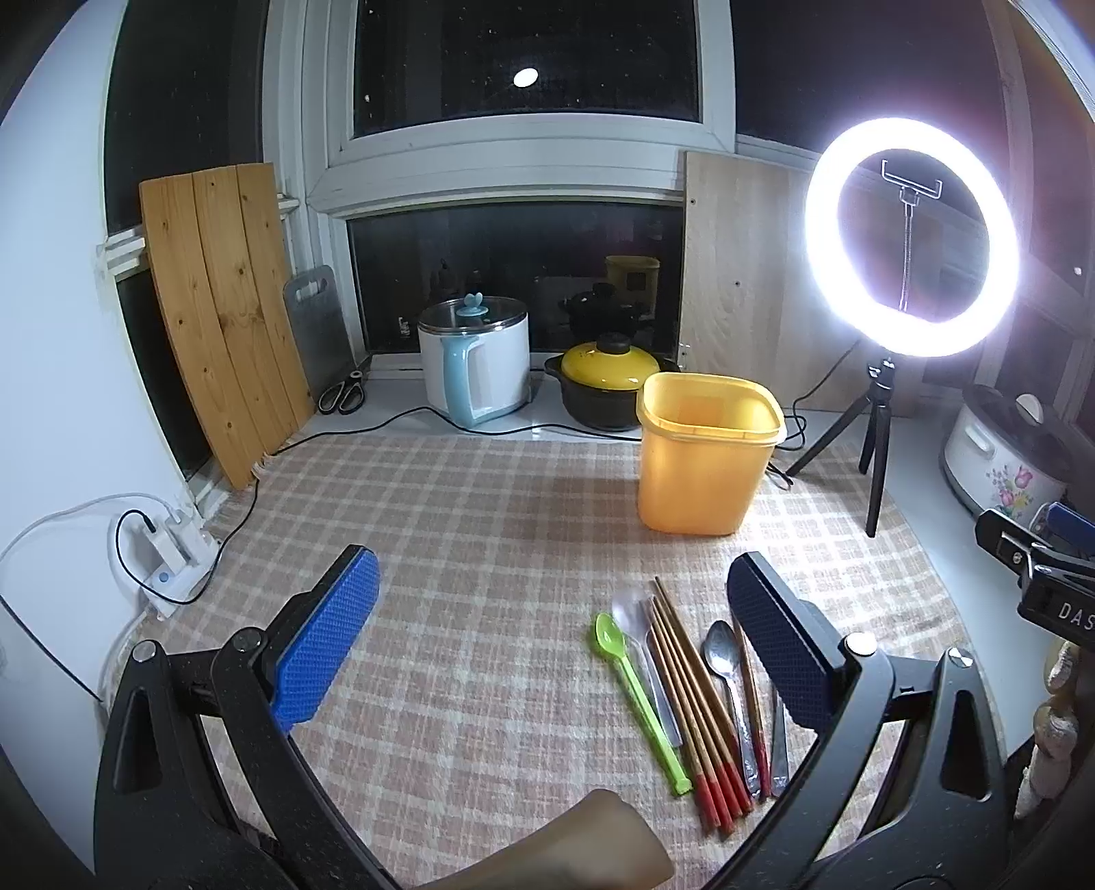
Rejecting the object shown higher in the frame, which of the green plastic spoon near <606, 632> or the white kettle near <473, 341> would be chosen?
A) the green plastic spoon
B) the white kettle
A) the green plastic spoon
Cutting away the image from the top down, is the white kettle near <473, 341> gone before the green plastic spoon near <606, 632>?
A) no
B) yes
B) yes
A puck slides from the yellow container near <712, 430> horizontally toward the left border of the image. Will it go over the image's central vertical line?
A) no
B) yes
B) yes
